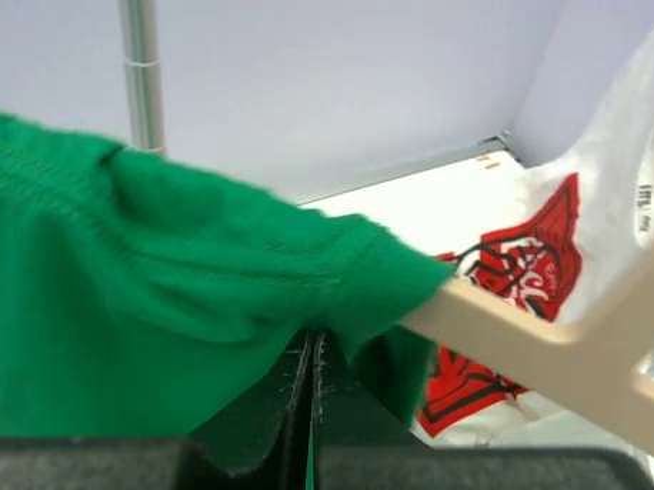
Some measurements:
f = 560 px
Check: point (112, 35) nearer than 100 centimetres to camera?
yes
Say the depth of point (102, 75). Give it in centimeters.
54.6
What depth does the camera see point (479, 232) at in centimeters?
65.3
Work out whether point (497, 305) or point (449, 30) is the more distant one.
point (449, 30)
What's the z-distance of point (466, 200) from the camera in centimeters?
76.9
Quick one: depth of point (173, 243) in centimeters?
13.1
